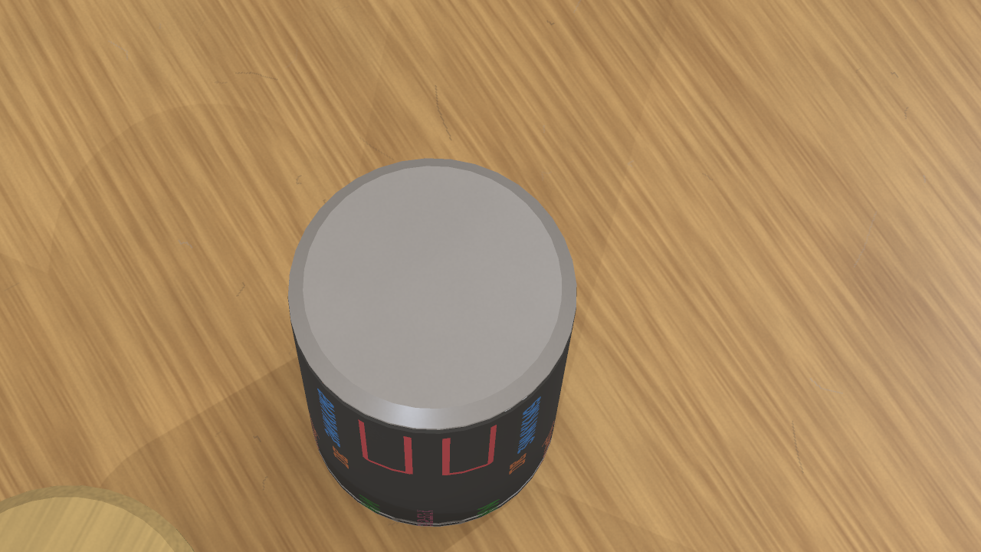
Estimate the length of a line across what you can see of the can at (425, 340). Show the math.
Actual size ~ 7.1 cm
Endpoints: (290, 315), (564, 367)
Size in pixels = sqrt((564 - 290)**2 + (367 - 315)**2) = 279 px
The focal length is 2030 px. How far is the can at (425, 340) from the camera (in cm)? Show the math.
Depth = focal length * actual size / size in pixels = 2030 * 7.1 / 279 = 51.7 cm
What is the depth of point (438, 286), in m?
0.516
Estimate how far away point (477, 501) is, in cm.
58.4
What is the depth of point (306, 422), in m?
0.616
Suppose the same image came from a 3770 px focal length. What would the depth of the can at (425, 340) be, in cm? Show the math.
Depth = focal length * actual size / size in pixels = 3770 * 7.1 / 279 = 95.9 cm
